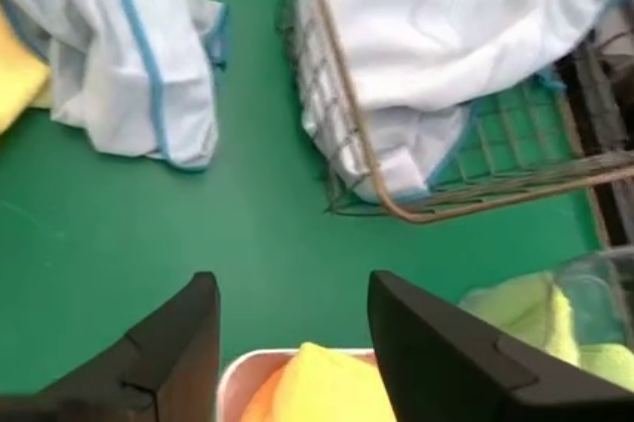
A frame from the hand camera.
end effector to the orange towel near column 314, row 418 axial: 9.7cm
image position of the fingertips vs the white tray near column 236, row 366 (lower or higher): higher
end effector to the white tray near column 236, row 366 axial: 11.8cm
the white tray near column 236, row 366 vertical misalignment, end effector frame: 10.6cm down
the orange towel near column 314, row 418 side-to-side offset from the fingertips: 2.3cm right
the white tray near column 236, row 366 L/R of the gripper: left
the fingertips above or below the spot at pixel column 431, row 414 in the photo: above
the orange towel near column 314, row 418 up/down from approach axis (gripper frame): 12.2cm down
